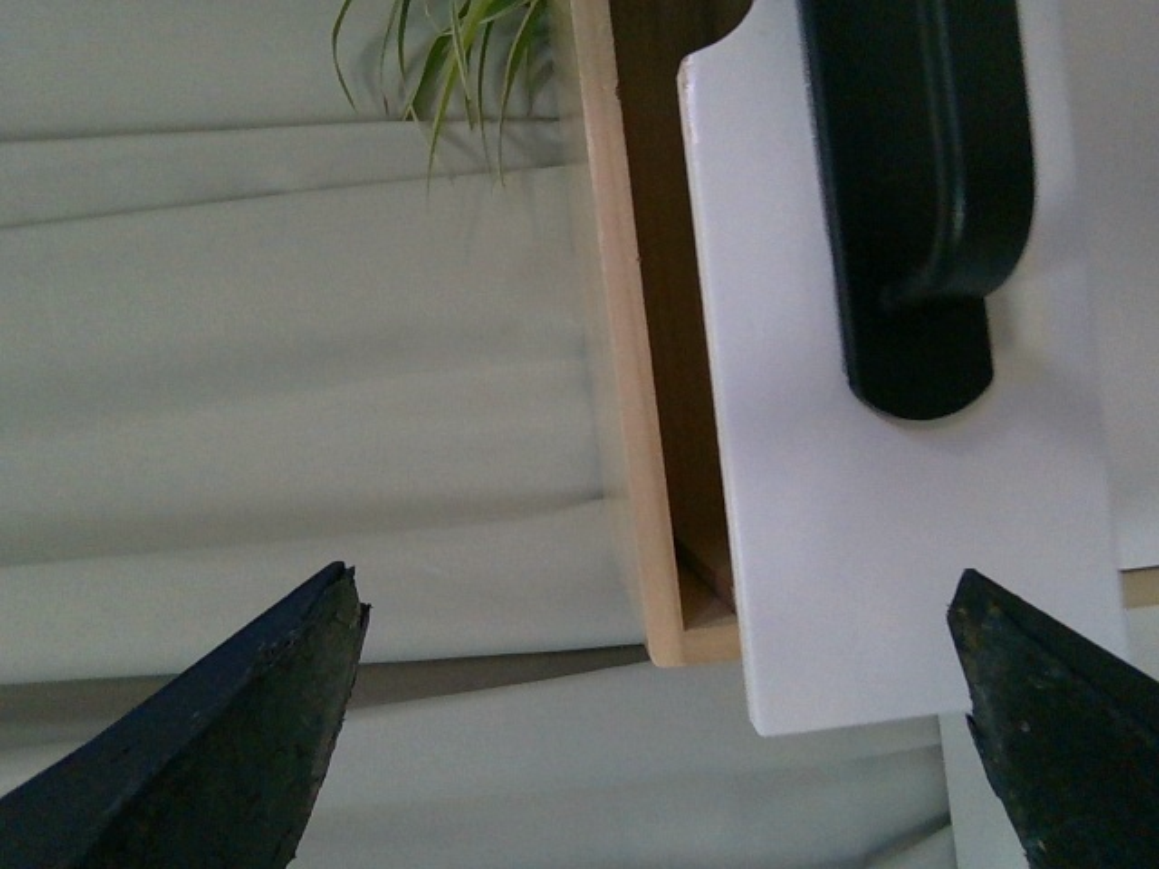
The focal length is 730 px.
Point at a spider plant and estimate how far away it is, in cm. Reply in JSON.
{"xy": [468, 31], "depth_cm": 43.0}
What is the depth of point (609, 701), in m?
0.461
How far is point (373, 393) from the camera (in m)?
0.497
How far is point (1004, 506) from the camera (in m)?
0.144
